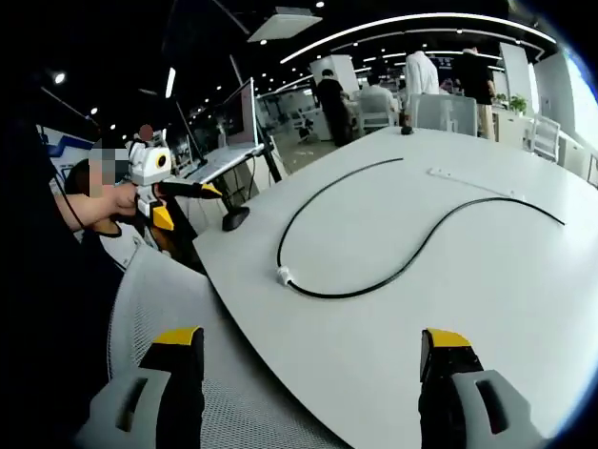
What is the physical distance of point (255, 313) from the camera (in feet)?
0.935

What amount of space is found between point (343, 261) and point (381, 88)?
2.743 meters

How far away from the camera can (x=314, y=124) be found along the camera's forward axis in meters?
3.708

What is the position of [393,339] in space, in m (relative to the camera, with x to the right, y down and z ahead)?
(0.110, 0.134, 0.188)

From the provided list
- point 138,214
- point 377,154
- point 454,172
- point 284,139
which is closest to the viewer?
point 138,214

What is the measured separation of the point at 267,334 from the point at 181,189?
0.311 meters

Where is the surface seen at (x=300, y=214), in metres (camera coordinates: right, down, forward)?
(0.003, -0.023, 0.478)

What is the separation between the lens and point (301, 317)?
0.841 ft

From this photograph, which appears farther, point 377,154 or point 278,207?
point 377,154

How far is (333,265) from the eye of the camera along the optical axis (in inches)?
12.56

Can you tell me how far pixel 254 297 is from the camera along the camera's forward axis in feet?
1.019

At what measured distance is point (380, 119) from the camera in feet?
7.343

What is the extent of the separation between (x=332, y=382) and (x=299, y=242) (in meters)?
0.266

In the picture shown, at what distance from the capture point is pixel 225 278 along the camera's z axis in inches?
14.62

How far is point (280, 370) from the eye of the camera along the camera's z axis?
0.199m

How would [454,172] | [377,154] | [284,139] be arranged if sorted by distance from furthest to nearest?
[284,139] → [377,154] → [454,172]

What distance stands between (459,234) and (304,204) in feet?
1.210

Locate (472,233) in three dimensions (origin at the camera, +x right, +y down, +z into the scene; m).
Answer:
(0.310, 0.011, 0.262)

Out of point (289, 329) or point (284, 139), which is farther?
point (284, 139)

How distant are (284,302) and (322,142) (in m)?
4.018

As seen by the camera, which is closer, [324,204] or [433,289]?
[433,289]

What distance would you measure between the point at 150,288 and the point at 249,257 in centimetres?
21.0

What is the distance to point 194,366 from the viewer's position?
0.209 feet
